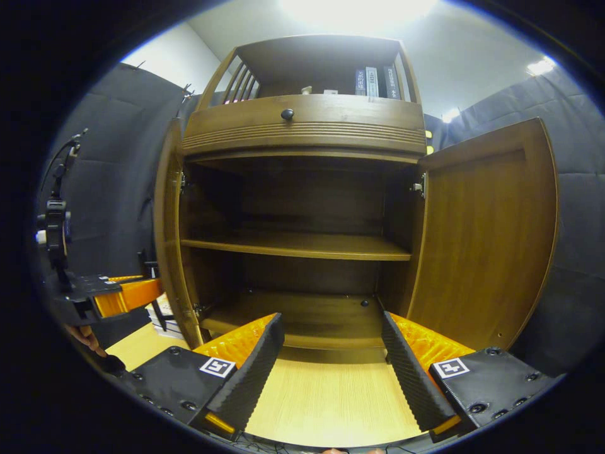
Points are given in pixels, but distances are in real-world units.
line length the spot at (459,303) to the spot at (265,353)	249 millimeters
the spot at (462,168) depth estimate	197 millimeters
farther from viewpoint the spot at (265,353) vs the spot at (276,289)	the spot at (276,289)
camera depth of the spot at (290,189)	701 millimeters
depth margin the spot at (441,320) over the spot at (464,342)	72 millimeters
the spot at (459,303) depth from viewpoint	188 millimeters
